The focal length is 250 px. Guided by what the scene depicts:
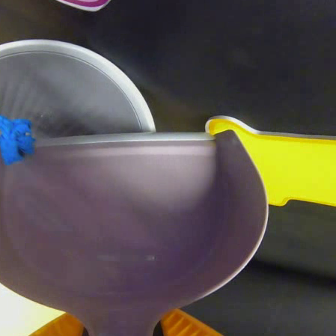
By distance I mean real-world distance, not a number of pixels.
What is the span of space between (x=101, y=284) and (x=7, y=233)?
8.2 cm

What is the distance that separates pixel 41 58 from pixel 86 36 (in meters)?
0.053

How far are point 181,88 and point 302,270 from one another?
474 millimetres

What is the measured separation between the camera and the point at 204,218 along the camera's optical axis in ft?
0.583

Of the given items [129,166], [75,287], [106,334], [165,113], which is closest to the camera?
[106,334]

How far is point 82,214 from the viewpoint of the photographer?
164 mm

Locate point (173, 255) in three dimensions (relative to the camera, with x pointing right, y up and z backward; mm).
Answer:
(6, -70, -161)

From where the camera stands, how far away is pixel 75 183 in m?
0.170

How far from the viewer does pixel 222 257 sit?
14.9 centimetres

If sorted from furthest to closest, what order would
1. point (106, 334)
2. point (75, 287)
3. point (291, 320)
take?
point (291, 320) → point (75, 287) → point (106, 334)

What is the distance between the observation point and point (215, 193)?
0.609 ft

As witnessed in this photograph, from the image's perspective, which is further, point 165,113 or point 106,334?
point 165,113

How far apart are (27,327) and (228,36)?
507 millimetres

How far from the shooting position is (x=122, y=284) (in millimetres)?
139

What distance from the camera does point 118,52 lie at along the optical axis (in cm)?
20.5

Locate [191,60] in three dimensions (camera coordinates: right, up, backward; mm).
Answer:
(23, 100, -178)

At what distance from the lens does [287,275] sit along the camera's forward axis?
0.440 metres

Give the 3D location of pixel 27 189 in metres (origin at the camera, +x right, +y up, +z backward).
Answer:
(-0.107, -0.016, -0.160)

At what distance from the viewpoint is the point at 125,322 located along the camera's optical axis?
0.089m

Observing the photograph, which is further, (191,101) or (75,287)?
(191,101)

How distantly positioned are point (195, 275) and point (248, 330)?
0.475 meters

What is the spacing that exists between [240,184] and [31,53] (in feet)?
0.710

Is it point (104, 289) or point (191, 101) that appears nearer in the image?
point (104, 289)
